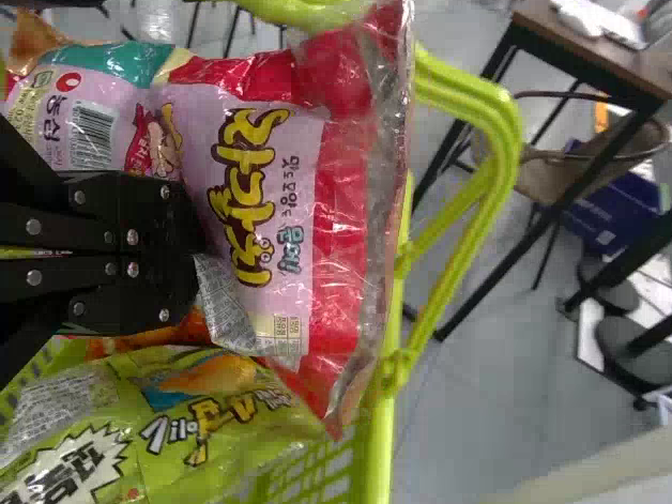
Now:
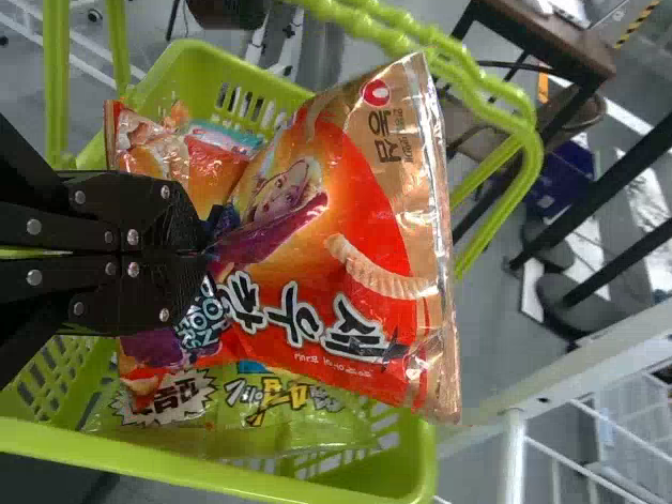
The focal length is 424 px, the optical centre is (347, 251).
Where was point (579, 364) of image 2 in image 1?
[593, 484]
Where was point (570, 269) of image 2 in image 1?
[635, 312]
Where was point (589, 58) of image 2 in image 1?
[643, 80]
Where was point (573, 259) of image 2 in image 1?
[637, 301]
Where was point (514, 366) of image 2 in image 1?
[569, 420]
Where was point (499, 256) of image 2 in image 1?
[553, 296]
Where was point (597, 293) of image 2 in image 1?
[669, 341]
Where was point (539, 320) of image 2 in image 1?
[599, 369]
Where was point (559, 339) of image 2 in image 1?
[622, 392]
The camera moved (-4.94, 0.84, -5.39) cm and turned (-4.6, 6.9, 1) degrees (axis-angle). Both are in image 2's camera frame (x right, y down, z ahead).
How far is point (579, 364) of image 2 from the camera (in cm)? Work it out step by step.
Same point in image 1: (593, 484)
Lens distortion: small
Without the rotation = (593, 484) rotated by (4.6, -6.9, -1) degrees = (525, 426)
Shift in y = 426 - 364 = 62 px
Pixels from centre = 426 - 251 = 175 px
Depth = (focal length · move down - pixels from centre · move ahead) / shift = (424 · 0.84 - 175 · (-5.39)) / 62 = (356.16 - (-943.25)) / 62 = 1299.41 / 62 = 21.0 cm
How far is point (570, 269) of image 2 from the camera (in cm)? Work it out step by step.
Same point in image 1: (635, 312)
Lens distortion: small
Without the rotation = (635, 312) rotated by (4.6, -6.9, -1) degrees = (565, 270)
Shift in x = 565 - 570 = -5 px, too small to triangulate
Depth ≈ 213.3 cm
